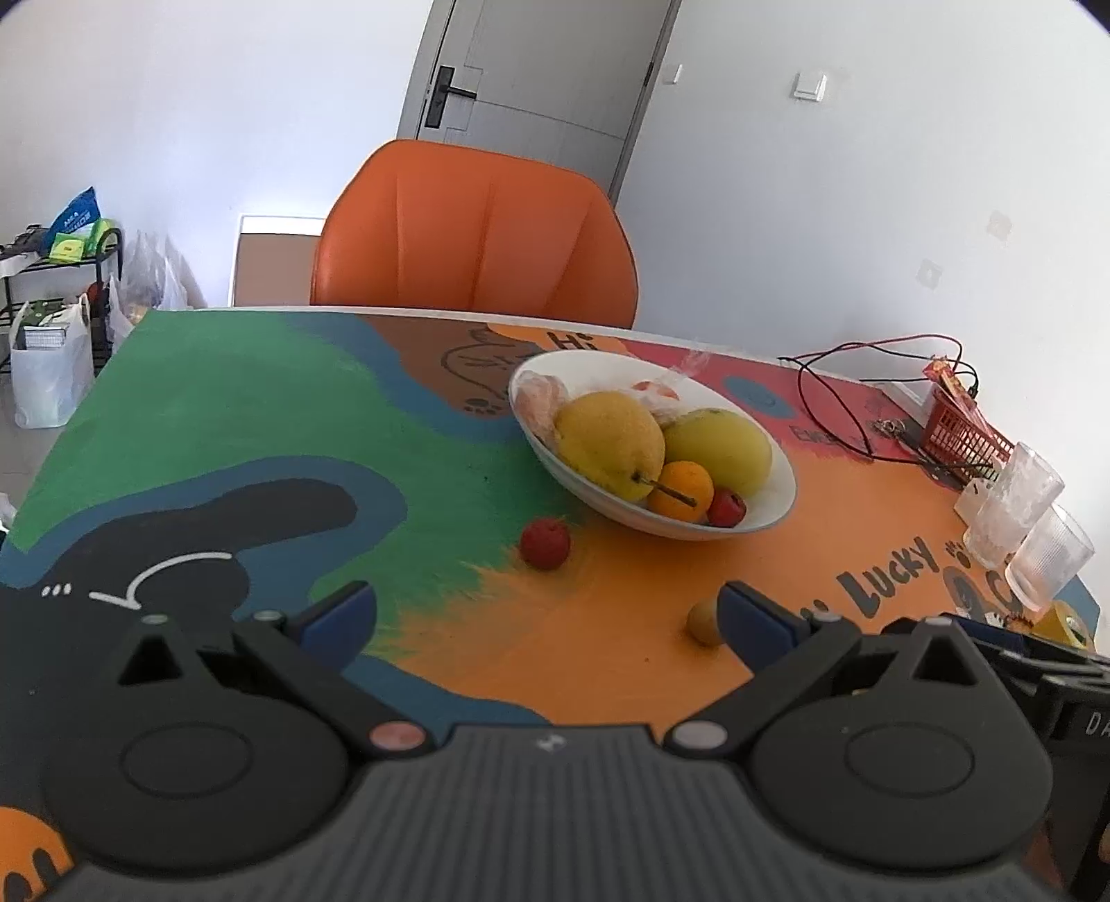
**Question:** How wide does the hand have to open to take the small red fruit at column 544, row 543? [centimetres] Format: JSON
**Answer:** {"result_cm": 2.6}

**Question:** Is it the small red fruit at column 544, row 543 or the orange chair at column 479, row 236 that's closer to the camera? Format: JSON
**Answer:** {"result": "small red fruit"}

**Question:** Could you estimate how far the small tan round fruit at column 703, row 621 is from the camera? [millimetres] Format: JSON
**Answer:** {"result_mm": 233}

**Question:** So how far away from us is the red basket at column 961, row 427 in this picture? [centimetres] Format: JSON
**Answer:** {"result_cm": 57.6}

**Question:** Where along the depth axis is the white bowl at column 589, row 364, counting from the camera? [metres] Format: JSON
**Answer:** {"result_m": 0.394}

